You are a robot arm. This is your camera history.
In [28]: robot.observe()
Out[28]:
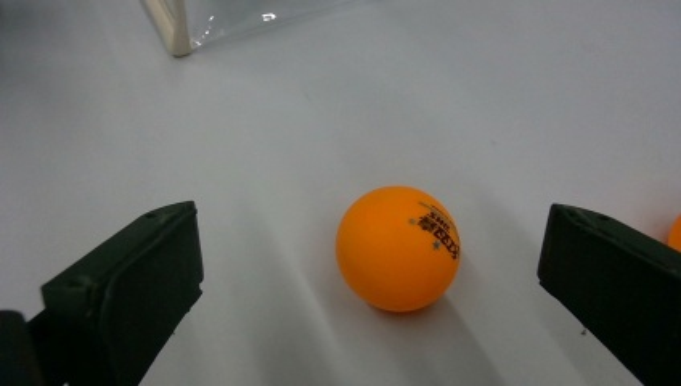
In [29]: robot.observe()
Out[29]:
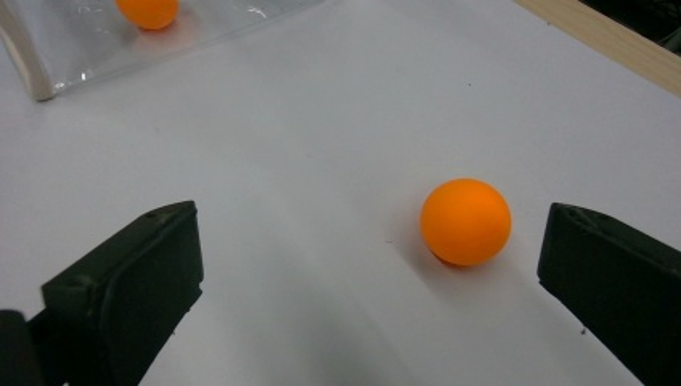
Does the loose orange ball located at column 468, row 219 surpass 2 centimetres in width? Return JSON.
{"result": true}
